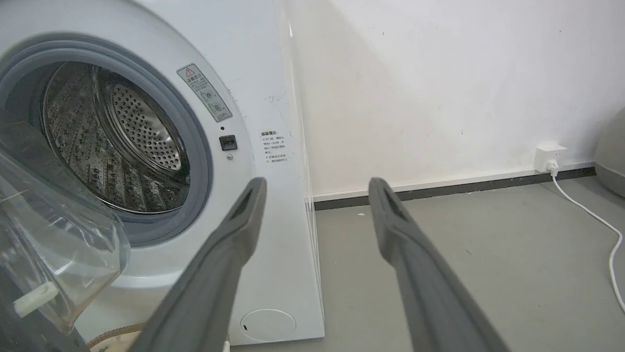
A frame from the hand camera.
[request] How far from the camera would you say the drum at pixel column 119, row 141 is?
[reply] Somewhere near 27.6 in.
[request] Give the depth of the white wall at pixel column 450, row 78 relative to the camera.
[reply] The white wall at pixel column 450, row 78 sits about 30.2 in away.
[request] Using depth, how far is point column 514, row 192 from the drum at pixel column 119, row 141?
[reply] My estimate is 52.7 in.
[request] What is the depth value of point column 576, row 102?
[reply] Point column 576, row 102 sits about 32.1 in away.
[request] What is the depth separation between point column 576, row 50 and point column 514, row 192, the farther of the two?
[reply] 8.8 in more distance.
[request] the depth at point column 65, row 99?
[reply] Its depth is about 21.6 in.
[request] Which is nearer in depth, point column 149, row 16 or point column 530, row 49?
[reply] That would be point column 149, row 16.
